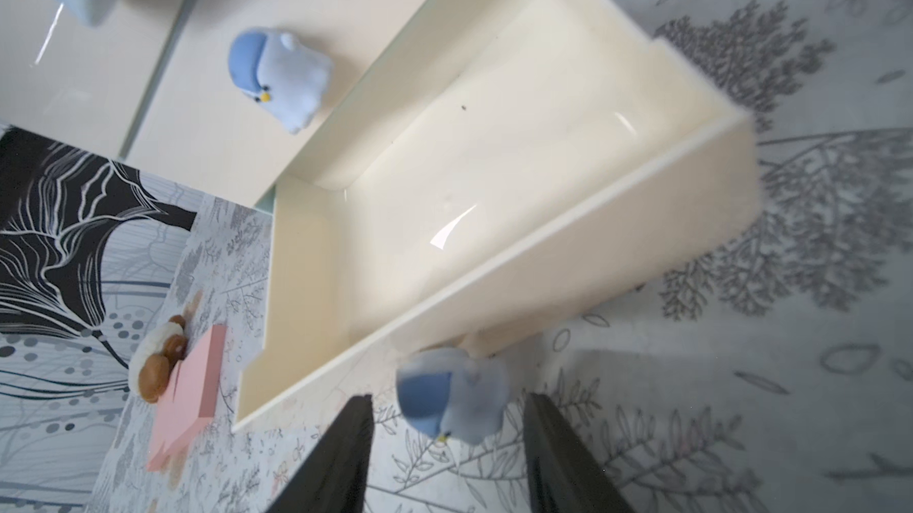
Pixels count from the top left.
**Cutting the photo along a vertical line between the small brown-and-cream toy seen at (156, 359) and the knob seen at (453, 394), which half, left or right, would the small brown-and-cream toy seen at (156, 359) end up in?**
left

**Would the lens need a longer focus distance for the small brown-and-cream toy seen at (156, 359) than for the knob seen at (453, 394)?**
yes

**If a torch held at the camera lights two identical objects, which ends up lit more weakly, the knob seen at (453, 394) or the small brown-and-cream toy seen at (156, 359)?**
the small brown-and-cream toy

**Which side of the knob seen at (453, 394), left or right, should a spoon go if it must sit between the knob seen at (453, 394) and the small brown-and-cream toy seen at (156, 359) in the picture?**
left

